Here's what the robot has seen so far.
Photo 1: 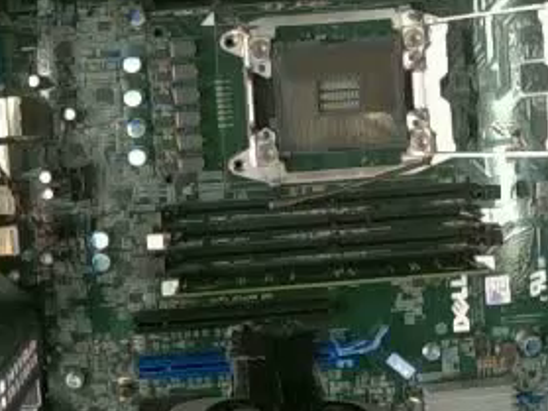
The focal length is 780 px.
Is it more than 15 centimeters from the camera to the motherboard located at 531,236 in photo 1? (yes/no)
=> yes
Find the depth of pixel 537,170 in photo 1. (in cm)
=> about 36.1 centimeters
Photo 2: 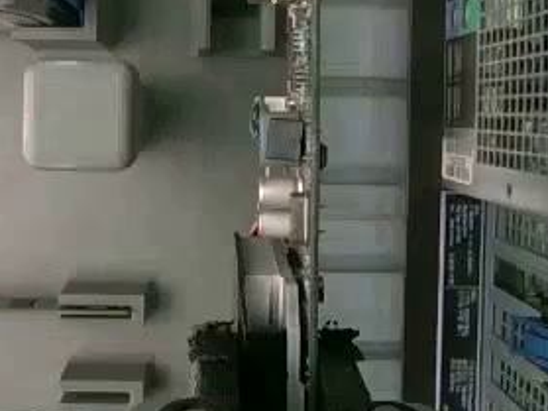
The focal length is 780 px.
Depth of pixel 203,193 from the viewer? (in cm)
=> about 34.0 centimeters
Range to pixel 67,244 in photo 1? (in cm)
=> about 34.9 centimeters
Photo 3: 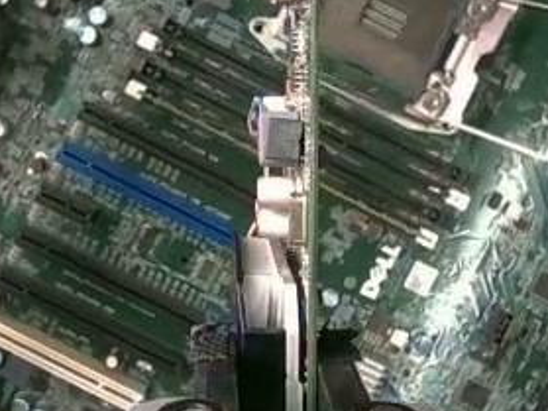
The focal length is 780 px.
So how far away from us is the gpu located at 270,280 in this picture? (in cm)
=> about 15.4 centimeters
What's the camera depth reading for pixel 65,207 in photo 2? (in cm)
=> about 33.5 centimeters
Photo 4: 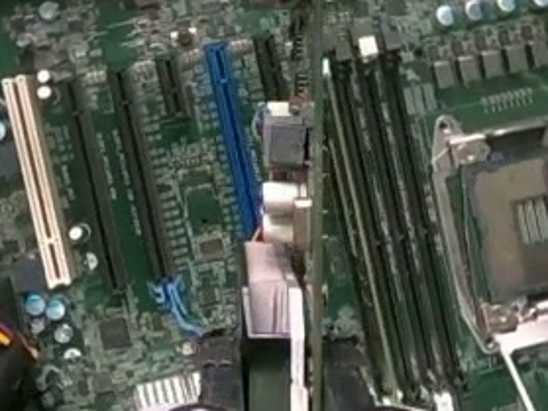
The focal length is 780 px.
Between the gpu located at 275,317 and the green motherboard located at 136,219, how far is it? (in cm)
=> about 18.2 centimeters
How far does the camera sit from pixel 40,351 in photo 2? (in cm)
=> about 34.2 centimeters
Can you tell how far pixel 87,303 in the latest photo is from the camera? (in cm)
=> about 32.1 centimeters
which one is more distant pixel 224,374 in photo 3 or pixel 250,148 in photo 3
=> pixel 250,148 in photo 3
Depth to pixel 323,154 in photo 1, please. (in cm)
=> about 35.2 centimeters
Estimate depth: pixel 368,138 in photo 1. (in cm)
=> about 35.2 centimeters
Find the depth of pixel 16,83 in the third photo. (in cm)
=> about 33.2 centimeters
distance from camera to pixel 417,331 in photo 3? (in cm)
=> about 35.4 centimeters
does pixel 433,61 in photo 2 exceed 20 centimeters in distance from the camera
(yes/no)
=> yes
